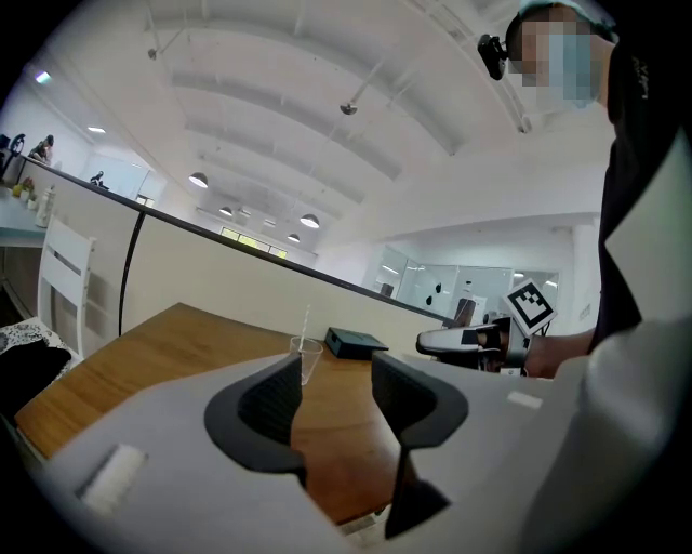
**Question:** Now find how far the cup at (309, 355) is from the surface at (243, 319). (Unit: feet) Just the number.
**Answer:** 1.2

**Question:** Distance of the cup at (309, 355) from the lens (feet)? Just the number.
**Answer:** 1.1

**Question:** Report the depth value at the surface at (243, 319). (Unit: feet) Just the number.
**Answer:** 1.8

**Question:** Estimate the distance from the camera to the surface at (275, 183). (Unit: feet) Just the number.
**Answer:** 14.3

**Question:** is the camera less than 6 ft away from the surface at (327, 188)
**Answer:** No.

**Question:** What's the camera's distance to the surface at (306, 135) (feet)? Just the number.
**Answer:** 9.1

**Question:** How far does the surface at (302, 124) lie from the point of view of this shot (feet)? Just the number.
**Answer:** 8.2

